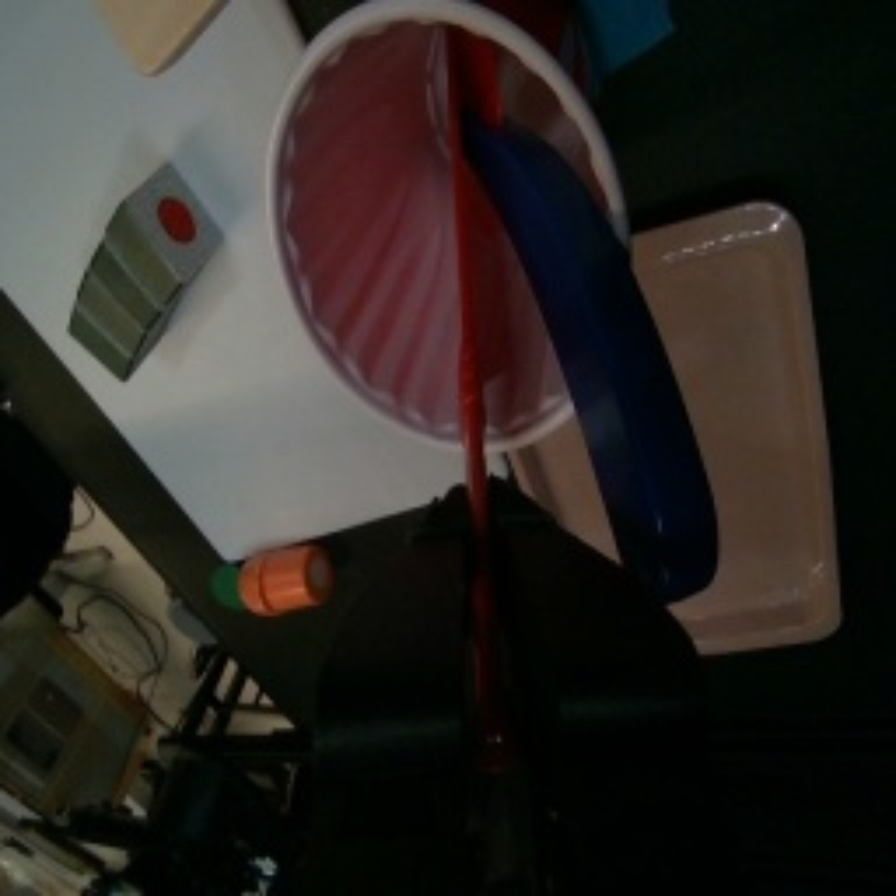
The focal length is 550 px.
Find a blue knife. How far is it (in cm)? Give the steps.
Pixel: (593, 355)
Endpoints: (562, 361), (651, 328)
Apparent span = √((651 − 562)² + (361 − 328)²) = 95 px
Physical span ≈ 2.1 cm
Depth = focal length × physical span / apparent span = 550 × 2.1 / 95 = 12.2 cm
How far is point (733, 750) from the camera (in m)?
0.400
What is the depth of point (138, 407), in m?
0.398
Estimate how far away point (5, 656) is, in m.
1.968
